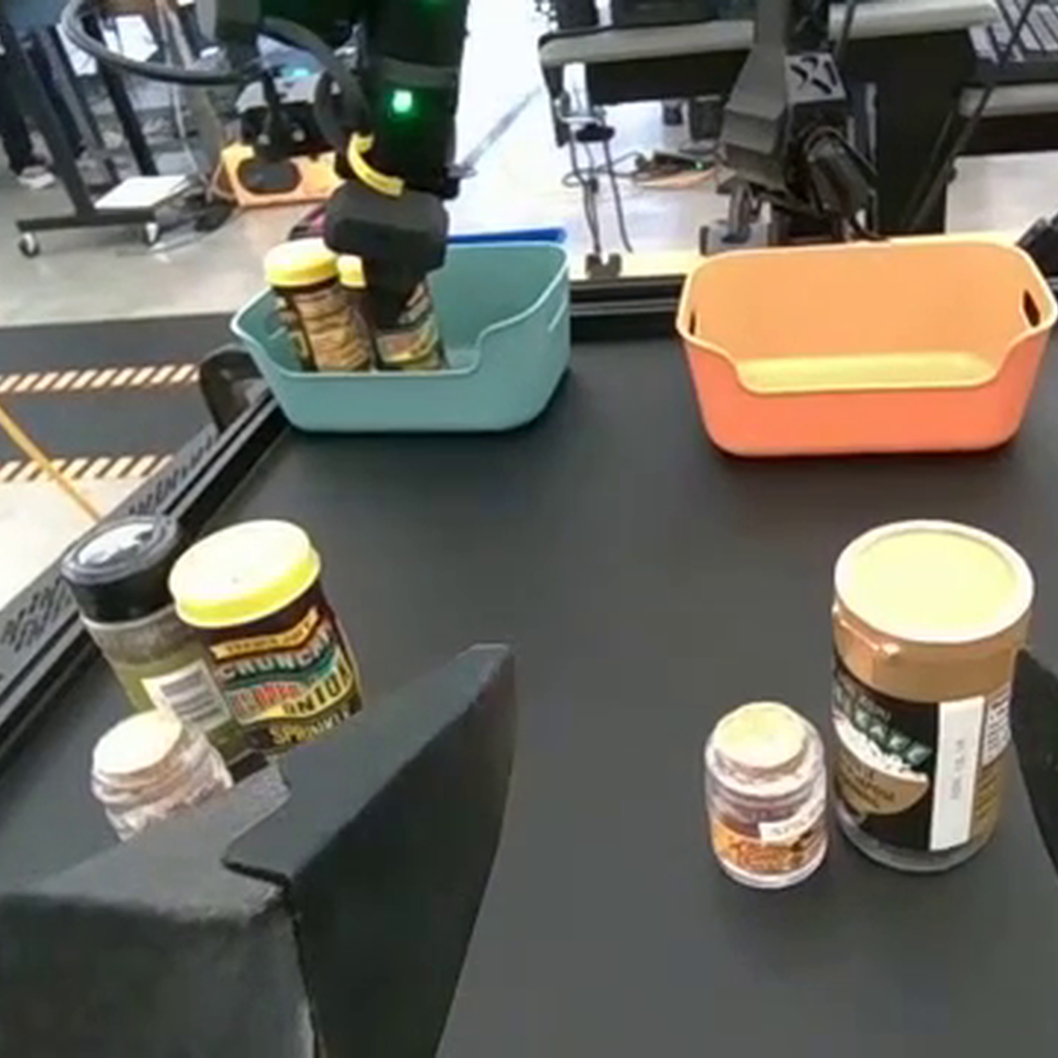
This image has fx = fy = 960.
For a 2 cm opening, is the tiny jar at (768, 783) narrow enough? Reply YES or NO.
NO.
What is the true length of the tiny jar at (768, 783), not its size in pixels? (Unit: cm) Digits only.
6.6
Which of the teal tray or the tan-lidded jar at (933, 606) is the shorter distance from the camera?
tan-lidded jar
The tiny jar at (768, 783) — depth? (Unit: cm) Digits only.
30.9
